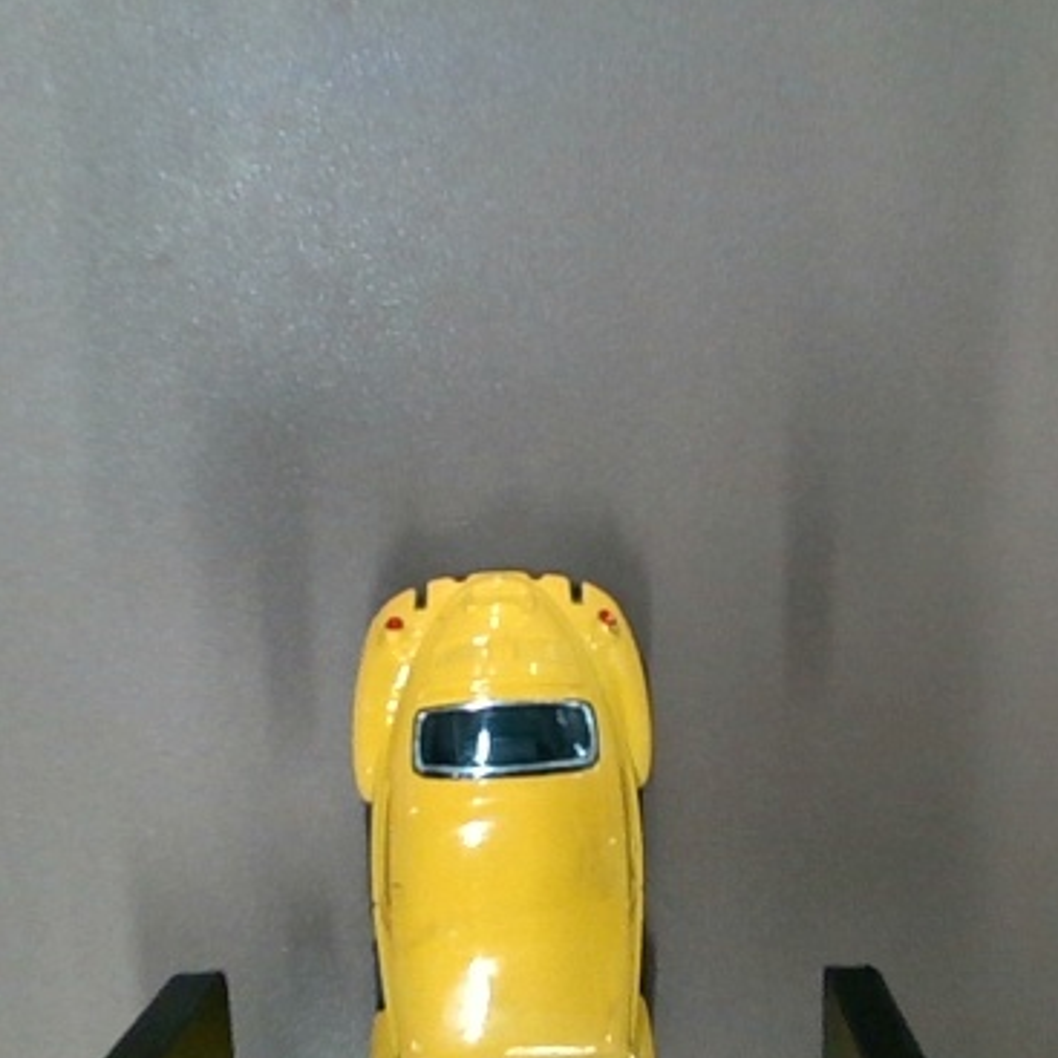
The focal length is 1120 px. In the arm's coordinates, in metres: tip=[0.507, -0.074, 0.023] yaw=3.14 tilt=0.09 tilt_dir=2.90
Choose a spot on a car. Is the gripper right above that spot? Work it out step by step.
Car: at (505, 883)
Going straight down, the gripper lands at: (529, 986)
Offset right in the image ≈ -0.003 m
Offset up in the image ≈ 0.016 m
Image right, in the arm's axes = (cos(yaw), sin(yaw)) = (cos(3.14), sin(3.14)) = (-1.000, 0.002)
Image up, in the arm's axes = (-sin(yaw), cos(yaw)) = (-0.002, -1.000)
Move = offset right * image right + offset up * image up = -0.003 * (-1.000, 0.002) + 0.016 * (-0.002, -1.000) = (0.003, -0.016) m
New position = tip + move = (0.507, -0.074) + (0.003, -0.016) = (0.510, -0.090) m
Distance to move = sqrt(0.003^2 + (-0.016)^2) = 0.016 m
Lined up (within 0.02 m)? 0.016 < 0.02, so yes
